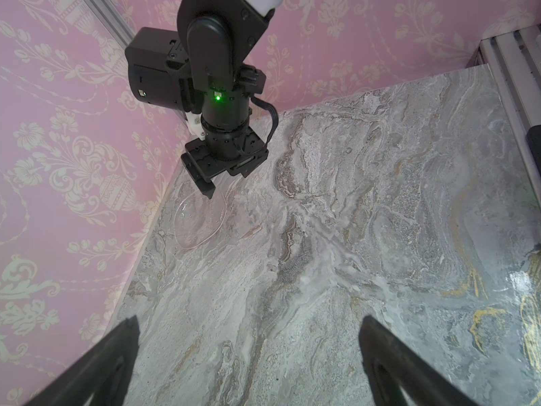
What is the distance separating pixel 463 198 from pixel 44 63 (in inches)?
30.12

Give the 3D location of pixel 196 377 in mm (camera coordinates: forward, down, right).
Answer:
(368, 267, -122)

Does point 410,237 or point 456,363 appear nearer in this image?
point 456,363

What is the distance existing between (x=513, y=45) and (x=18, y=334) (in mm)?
1000

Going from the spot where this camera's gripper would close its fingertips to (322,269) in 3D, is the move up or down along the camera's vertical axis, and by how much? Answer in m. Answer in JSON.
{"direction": "down", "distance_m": 0.050}

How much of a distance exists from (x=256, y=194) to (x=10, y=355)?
1.720 feet

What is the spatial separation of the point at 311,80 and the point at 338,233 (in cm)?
38.6

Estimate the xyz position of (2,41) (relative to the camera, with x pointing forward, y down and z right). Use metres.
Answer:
(0.352, -0.268, -0.474)

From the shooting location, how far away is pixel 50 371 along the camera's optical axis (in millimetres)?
412

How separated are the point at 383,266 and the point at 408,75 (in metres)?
0.425

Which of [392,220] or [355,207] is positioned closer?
[392,220]

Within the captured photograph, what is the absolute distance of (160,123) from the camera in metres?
0.657

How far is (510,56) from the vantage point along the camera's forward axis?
42.9 centimetres

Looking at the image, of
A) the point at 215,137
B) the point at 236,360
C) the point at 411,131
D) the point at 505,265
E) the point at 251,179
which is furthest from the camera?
the point at 251,179

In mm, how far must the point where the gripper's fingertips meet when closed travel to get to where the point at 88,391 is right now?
55

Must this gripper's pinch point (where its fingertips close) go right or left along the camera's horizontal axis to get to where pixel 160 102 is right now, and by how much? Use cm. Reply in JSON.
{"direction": "left", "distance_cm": 10.9}

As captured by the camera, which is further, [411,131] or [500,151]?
[411,131]

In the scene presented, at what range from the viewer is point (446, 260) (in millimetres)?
324

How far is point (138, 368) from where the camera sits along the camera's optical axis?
0.413 metres

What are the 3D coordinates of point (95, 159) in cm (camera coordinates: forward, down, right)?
(49.0, -9.4, -40.7)

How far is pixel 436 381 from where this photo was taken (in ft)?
0.220

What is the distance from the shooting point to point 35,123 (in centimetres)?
39.2

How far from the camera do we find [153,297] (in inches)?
18.85

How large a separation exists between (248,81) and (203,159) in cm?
12.1

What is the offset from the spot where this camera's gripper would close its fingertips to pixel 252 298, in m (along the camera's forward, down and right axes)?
(0.299, 0.105, -0.024)

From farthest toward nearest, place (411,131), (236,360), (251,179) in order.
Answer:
1. (251,179)
2. (411,131)
3. (236,360)

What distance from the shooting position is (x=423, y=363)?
0.074m
